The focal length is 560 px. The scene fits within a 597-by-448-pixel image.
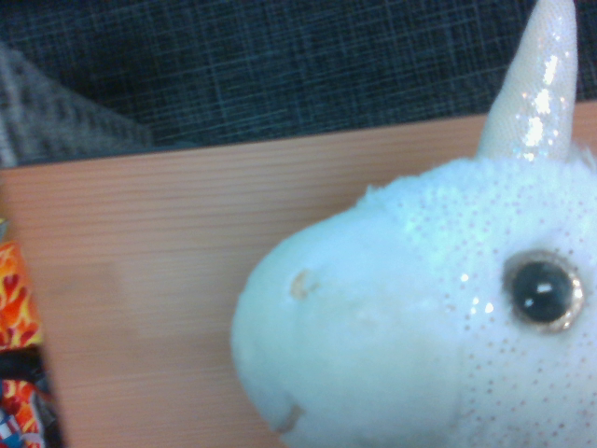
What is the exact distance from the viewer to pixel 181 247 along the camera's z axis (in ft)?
0.617

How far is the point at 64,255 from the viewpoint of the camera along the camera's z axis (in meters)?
0.192

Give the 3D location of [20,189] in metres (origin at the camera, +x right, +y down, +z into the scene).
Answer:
(-0.094, -0.010, 0.192)

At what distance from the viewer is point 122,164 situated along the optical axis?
0.618 feet

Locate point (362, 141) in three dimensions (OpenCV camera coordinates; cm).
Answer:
(2.0, -2.5, 18.0)

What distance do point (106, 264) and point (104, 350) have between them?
0.095 ft

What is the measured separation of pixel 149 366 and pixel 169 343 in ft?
0.034

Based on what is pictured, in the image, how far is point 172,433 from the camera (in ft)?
0.627

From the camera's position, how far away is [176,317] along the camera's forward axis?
0.620 ft

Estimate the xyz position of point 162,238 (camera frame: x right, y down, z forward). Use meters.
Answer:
(-0.046, 0.007, 0.189)

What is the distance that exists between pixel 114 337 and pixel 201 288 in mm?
34

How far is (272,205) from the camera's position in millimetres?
185

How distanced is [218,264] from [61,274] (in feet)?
0.176

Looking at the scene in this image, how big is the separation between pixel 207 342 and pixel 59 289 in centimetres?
5.3

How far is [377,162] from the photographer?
0.177 meters

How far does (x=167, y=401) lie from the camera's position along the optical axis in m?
0.191

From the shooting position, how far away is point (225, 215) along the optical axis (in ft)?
0.611

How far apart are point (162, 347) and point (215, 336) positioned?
18 mm
